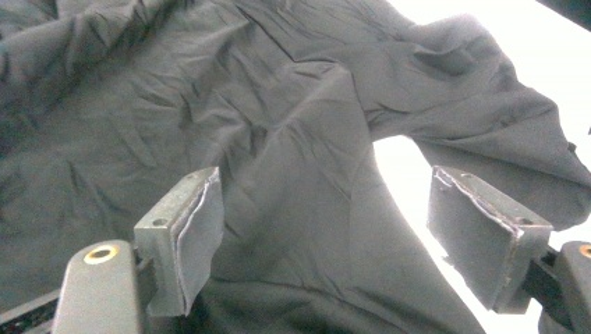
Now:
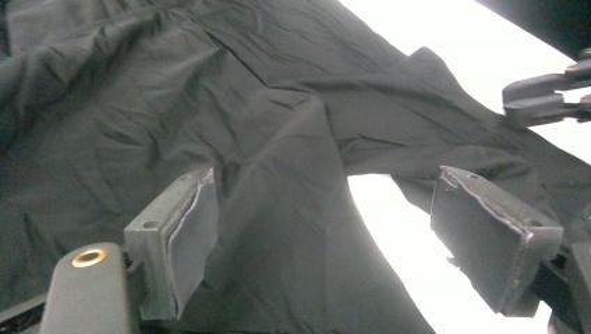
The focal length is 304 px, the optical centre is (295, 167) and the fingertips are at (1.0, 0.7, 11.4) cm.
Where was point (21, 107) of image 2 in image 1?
[69, 64]
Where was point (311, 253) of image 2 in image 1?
[336, 215]
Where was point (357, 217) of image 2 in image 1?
[381, 184]
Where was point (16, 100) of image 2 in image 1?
[64, 57]
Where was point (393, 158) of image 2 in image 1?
[416, 122]
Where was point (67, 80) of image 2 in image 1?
[109, 42]
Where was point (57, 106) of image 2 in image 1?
[99, 68]
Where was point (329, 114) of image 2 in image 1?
[354, 83]
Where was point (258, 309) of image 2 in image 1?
[283, 263]
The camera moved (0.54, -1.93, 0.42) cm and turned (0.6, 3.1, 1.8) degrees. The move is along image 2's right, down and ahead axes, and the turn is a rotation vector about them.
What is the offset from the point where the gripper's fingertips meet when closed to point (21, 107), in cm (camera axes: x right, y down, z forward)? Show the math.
Match in image 1: (69, 64)
Lens distortion: small
With the camera's turn undone = (69, 64) rotated by (-0.6, -3.1, -1.8) degrees = (40, 71)
Shift in y = 71 - 107 = -36 px
Pixels from centre = 71 - 167 = -96 px
Depth = (focal length · move down - pixels from centre · move ahead) / shift = (304 · (-1.93) - (-96) · 0.42) / (-36) = (-586.72 - (-40.32)) / (-36) = -546.4 / (-36) = 15.2 cm
Right of the camera ≈ -13.9 cm
Down from the camera ≈ -3.0 cm
From the fingertips = (right, down, depth) - fingertips = (-13.9, -3.0, 15.2) - (1.0, 0.7, 11.4) = (-14.9, -3.7, 3.8) cm
Between the fingers? no
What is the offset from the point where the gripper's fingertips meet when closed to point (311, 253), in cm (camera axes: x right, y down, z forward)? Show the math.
Match in image 1: (336, 215)
Lens distortion: small
With the camera's turn undone = (336, 215) rotated by (-0.6, -3.1, -1.8) degrees = (321, 217)
Shift in y = 217 - 253 = -36 px
Pixels from centre = 217 - 167 = 50 px
Depth = (focal length · move down - pixels from centre · move ahead) / shift = (304 · (-1.93) - 50 · 0.42) / (-36) = (-586.72 - 21) / (-36) = -607.72 / (-36) = 16.9 cm
Right of the camera = (x - centre x) · depth / focal length = (311 - 295) · 16.9 / 304 = 0.9 cm
Down from the camera = (y - centre y) · depth / focal length = (253 - 167) · 16.9 / 304 = 4.8 cm
From the fingertips = (right, down, depth) - fingertips = (0.9, 4.8, 16.9) - (1.0, 0.7, 11.4) = (-0.1, 4.1, 5.5) cm
Between the fingers? no
